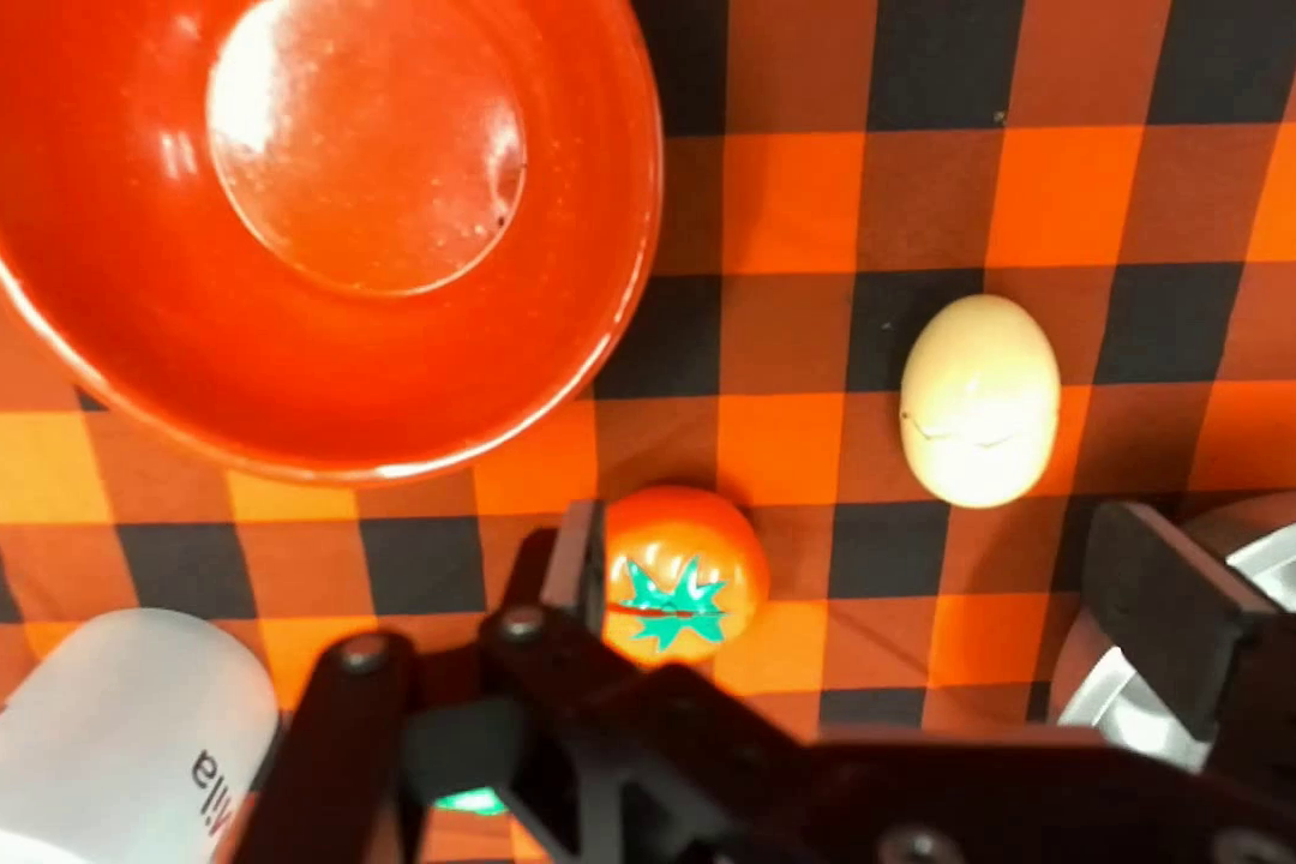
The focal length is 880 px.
### Nudging the orange bowl at pixel column 306, row 199 so it sits further from the image's vertical centre line means moving it which way, right or left? Format: JSON
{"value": "left"}

### If a spotlight crossed the photo starting at the left edge, would it light the orange bowl at pixel column 306, row 199 before or after lighting the centre? Format: JSON
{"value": "before"}

### With pixel x growing to the right, is the x of the egg at pixel column 983, row 376 minus the x of the toy tomato at pixel column 684, row 550 negative or positive? Format: JSON
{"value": "positive"}

